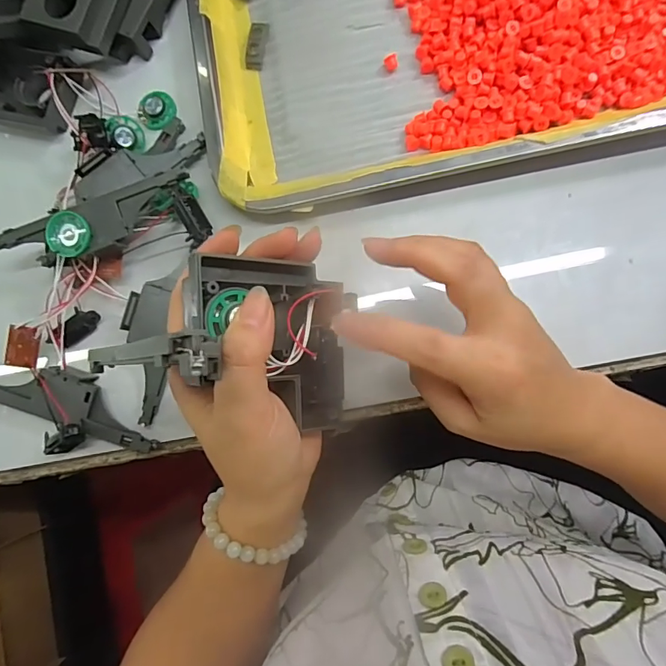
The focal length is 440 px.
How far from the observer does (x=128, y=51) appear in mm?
334

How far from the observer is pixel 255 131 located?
320mm

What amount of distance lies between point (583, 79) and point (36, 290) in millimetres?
406

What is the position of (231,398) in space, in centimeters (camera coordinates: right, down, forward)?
(-4.2, 2.7, 18.2)

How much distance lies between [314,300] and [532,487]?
0.761 feet

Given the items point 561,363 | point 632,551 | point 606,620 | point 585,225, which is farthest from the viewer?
point 632,551

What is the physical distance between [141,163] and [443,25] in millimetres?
228

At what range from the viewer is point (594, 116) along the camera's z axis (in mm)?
289

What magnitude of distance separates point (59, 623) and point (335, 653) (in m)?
0.420

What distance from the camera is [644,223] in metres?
0.284

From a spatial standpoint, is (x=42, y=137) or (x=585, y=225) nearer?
(x=585, y=225)

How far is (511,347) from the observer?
0.206 m

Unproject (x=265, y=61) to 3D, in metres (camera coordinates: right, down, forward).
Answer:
(-0.049, -0.197, 0.323)

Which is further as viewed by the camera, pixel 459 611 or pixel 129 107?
pixel 129 107

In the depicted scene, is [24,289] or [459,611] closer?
[459,611]

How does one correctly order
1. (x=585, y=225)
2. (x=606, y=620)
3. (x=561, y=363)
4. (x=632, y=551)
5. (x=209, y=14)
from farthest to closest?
(x=632, y=551)
(x=209, y=14)
(x=585, y=225)
(x=561, y=363)
(x=606, y=620)

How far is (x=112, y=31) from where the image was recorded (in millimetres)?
314

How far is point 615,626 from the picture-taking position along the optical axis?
177 mm

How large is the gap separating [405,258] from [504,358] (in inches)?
2.56

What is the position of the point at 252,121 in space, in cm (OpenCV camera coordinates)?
(-5.8, -15.3, 32.0)

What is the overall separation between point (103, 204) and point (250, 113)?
0.398ft

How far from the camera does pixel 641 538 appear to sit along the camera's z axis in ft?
1.180

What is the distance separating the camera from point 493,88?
28.8 centimetres
